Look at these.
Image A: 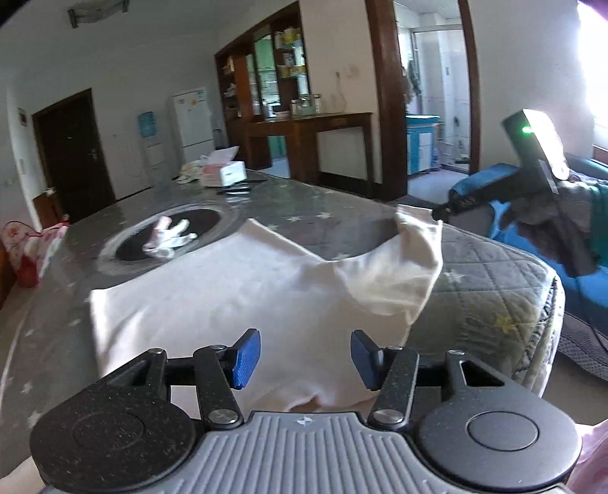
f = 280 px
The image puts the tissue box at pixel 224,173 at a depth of sixty-nine centimetres.
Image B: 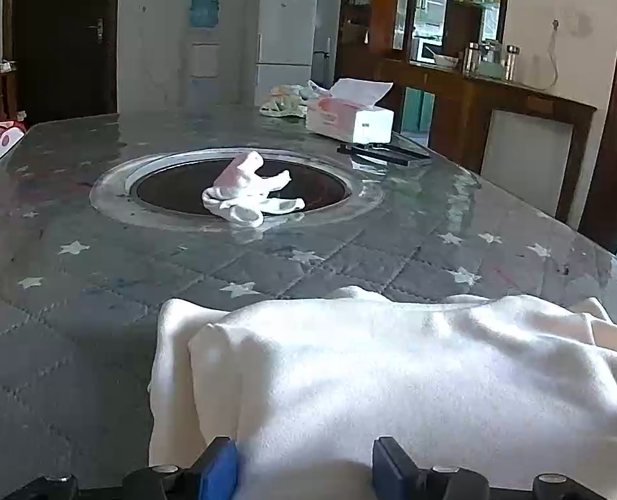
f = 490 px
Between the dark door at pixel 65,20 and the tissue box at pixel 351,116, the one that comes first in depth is the tissue box.
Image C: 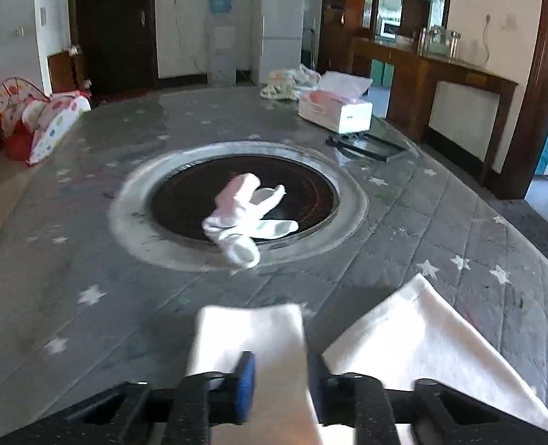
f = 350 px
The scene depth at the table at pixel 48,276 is twenty-eight centimetres.
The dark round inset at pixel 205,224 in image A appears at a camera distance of fifty centimetres.
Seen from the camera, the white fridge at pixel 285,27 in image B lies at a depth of three hundred seventy-six centimetres.
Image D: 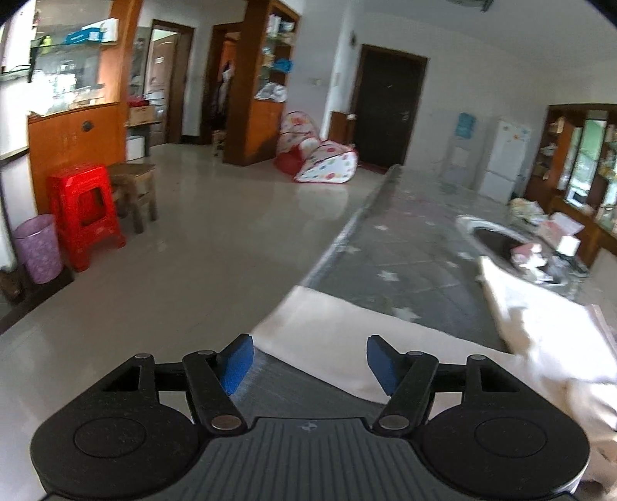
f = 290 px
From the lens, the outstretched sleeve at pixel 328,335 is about twenty-one centimetres away.
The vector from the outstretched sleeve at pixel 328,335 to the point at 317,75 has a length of three hundred eighty-three centimetres.
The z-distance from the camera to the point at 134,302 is one hundred sixteen centimetres.
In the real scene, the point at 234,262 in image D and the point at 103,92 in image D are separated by one hundred fifty-eight centimetres, point to point.
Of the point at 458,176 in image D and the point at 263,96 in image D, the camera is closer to the point at 263,96 in image D.
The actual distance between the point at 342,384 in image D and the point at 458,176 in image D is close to four hundred twenty-nine centimetres.
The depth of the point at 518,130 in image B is two hundred thirty-five centimetres.
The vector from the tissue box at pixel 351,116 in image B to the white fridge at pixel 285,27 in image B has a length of three hundred forty-eight centimetres.
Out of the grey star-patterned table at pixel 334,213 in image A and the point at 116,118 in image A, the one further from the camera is the point at 116,118 in image A.
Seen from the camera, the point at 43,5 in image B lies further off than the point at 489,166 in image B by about sixty-nine centimetres.
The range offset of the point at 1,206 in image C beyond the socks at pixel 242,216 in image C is one hundred forty centimetres.
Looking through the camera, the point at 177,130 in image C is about sixty centimetres away.
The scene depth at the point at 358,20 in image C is three hundred twenty-nine centimetres.
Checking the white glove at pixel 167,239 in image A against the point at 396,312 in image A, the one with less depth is the point at 396,312 in image A.
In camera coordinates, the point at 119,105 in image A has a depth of two hundred eighty-four centimetres.
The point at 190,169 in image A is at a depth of ninety-one centimetres.
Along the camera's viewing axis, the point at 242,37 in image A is two hundred seventy-eight centimetres out.
